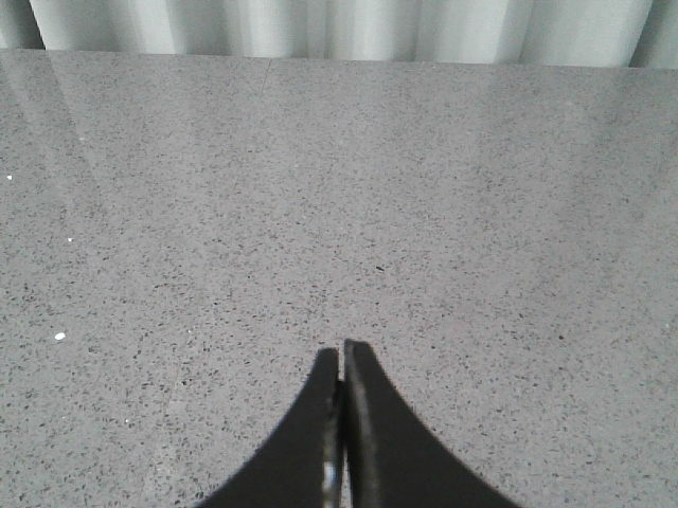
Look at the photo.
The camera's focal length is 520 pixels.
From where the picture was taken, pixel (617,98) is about 57.7 centimetres away.
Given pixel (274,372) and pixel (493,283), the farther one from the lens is pixel (493,283).
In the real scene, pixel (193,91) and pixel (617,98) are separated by 46.3 centimetres, point to point.
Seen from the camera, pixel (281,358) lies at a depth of 31.7 centimetres.
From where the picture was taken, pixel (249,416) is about 28.9 centimetres away.
